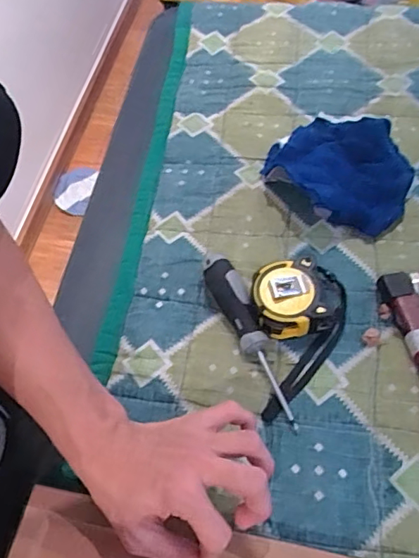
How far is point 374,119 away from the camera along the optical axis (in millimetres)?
552

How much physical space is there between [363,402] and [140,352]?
19.5 centimetres

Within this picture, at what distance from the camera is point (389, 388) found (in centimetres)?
44.5

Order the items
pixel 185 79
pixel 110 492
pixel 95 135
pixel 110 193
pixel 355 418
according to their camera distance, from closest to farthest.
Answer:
pixel 110 492
pixel 355 418
pixel 110 193
pixel 185 79
pixel 95 135

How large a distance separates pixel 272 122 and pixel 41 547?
1.578ft

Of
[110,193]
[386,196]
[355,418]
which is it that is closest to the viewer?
[355,418]

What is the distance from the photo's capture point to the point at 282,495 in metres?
0.407

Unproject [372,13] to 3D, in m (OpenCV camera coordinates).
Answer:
(0.209, -0.341, 0.680)

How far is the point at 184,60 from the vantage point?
26.78 inches

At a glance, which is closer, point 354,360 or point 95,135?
point 354,360

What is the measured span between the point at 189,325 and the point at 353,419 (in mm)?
162

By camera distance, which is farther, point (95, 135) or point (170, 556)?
point (95, 135)

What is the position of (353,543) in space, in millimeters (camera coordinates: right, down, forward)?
(104, 192, 389)

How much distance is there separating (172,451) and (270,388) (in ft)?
0.402

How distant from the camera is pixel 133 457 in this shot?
35.8cm

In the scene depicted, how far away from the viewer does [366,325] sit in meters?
0.480

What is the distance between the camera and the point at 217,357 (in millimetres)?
467

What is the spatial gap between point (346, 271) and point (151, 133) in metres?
0.285

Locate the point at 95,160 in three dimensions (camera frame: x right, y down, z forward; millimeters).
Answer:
(-361, -374, 1684)

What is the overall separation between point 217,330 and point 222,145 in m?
0.233

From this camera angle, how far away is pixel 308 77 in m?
0.644

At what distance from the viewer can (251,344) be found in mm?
457

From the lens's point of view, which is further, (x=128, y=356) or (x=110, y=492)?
(x=128, y=356)
